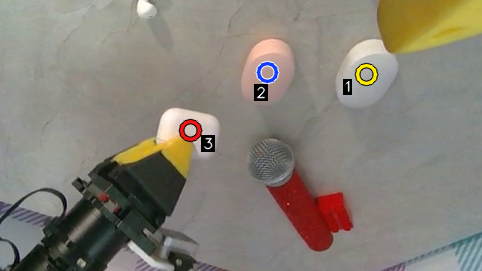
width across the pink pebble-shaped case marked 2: 43 mm
